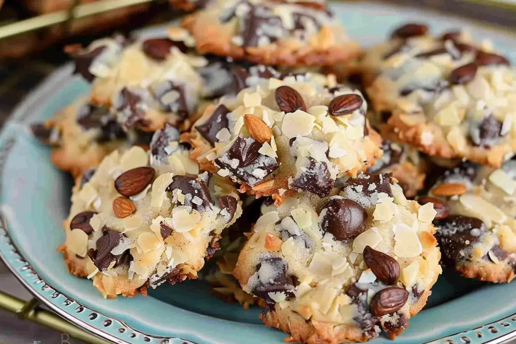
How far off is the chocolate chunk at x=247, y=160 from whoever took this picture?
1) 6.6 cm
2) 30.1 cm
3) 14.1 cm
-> 2)
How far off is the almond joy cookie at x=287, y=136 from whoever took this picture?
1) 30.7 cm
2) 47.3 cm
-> 1)
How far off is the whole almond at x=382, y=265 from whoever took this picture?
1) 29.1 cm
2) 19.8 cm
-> 1)
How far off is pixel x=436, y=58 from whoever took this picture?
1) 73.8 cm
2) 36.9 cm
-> 2)
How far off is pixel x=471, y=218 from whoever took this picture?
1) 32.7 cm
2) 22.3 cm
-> 1)
